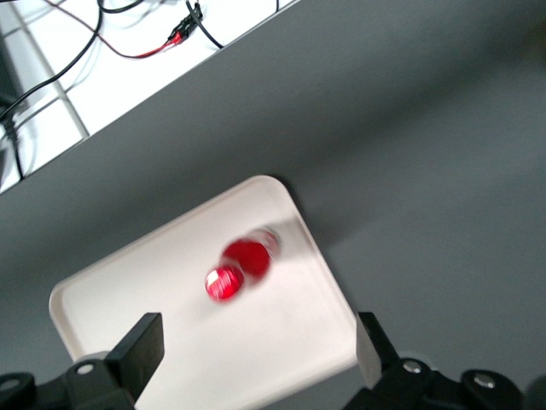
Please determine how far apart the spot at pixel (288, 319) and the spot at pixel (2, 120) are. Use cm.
51 cm
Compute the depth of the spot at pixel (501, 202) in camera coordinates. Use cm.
40 cm
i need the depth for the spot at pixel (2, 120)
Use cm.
48 cm
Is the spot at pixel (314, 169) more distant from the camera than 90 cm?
no
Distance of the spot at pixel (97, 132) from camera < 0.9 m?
yes
